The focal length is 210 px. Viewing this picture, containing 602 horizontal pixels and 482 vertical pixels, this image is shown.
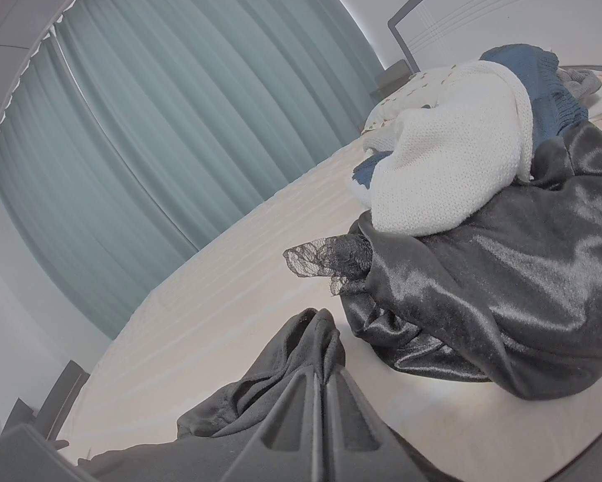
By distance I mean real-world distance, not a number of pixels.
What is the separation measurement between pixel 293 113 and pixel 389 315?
4.503ft

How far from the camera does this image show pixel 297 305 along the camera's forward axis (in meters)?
0.209

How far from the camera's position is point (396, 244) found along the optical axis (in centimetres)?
10.5

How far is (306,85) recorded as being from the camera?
1.160 m

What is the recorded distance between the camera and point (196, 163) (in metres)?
1.253

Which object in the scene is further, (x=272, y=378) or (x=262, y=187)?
(x=262, y=187)

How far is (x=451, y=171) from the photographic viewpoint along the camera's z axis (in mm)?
104

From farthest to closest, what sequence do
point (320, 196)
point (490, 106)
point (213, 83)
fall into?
point (213, 83), point (320, 196), point (490, 106)

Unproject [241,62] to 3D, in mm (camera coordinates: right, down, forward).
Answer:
(-367, -1055, 1055)

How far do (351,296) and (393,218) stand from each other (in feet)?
0.187

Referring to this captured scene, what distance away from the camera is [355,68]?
1160mm

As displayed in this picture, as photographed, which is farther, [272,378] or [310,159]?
[310,159]

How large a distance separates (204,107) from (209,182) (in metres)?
0.466

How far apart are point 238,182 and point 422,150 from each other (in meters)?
1.328

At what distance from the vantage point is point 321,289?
0.681 ft

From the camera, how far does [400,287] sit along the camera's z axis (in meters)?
0.093

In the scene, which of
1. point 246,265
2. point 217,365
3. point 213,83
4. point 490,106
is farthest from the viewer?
point 213,83

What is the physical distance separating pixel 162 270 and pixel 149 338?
1.262m

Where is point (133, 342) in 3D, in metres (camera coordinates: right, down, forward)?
(-0.531, 0.303, 0.532)

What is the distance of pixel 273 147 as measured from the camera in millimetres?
1265

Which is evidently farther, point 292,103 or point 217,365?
point 292,103

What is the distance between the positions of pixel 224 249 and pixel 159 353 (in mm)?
406

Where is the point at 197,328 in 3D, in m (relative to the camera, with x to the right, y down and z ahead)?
(-0.168, 0.138, 0.313)
